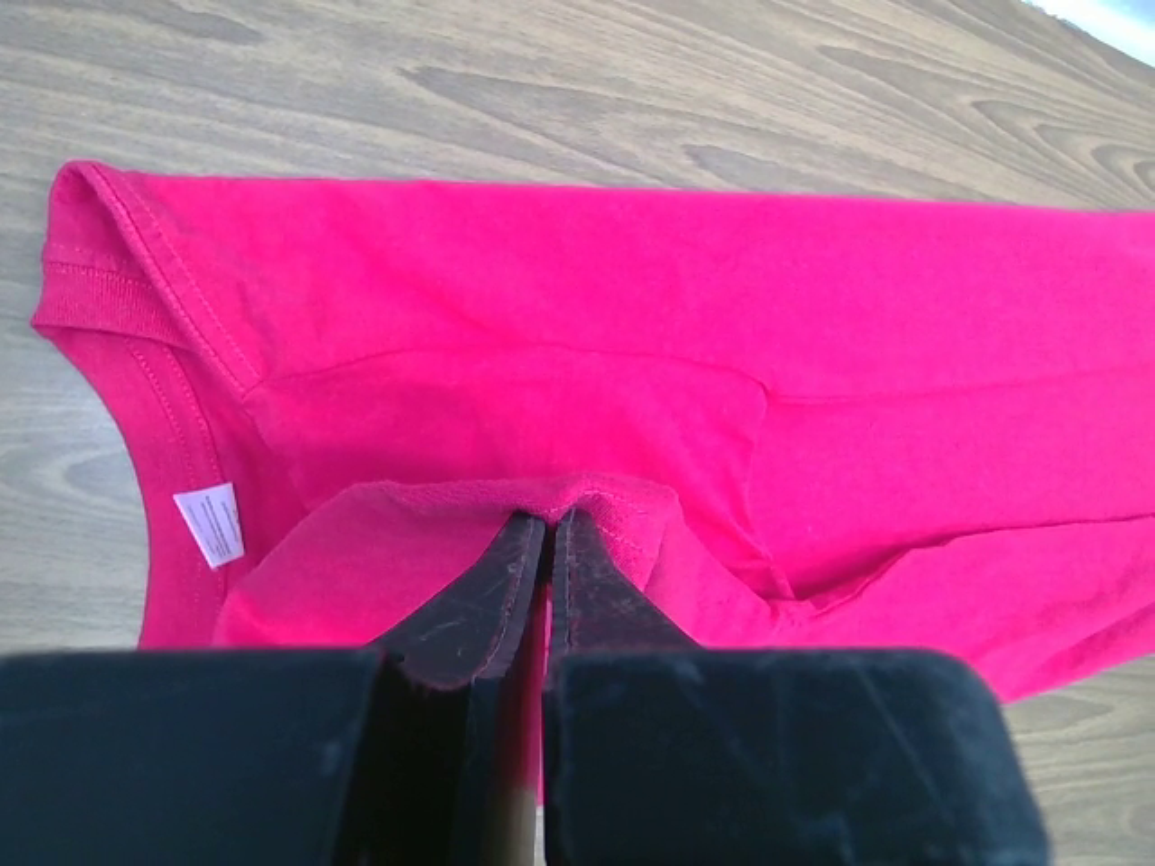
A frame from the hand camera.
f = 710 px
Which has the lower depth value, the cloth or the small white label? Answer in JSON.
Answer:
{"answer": "small white label"}
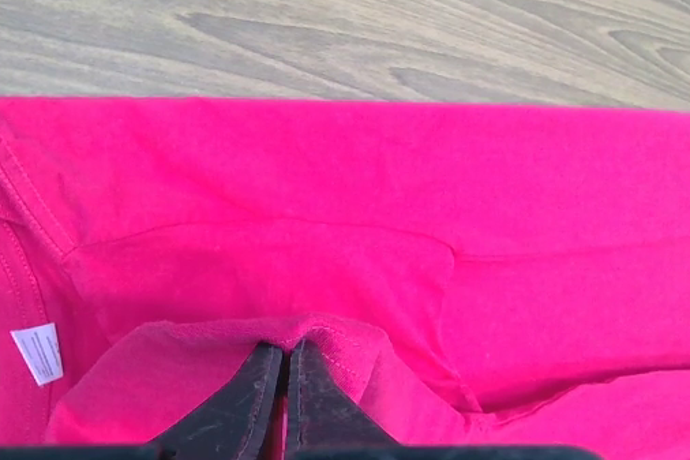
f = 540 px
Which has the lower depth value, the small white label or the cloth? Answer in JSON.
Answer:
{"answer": "small white label"}
